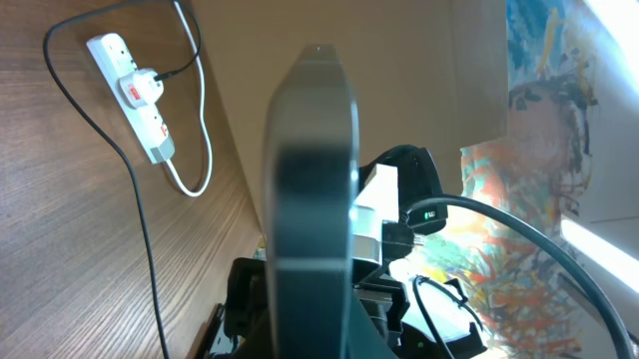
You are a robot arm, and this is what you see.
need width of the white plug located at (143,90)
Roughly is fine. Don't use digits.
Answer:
Five centimetres
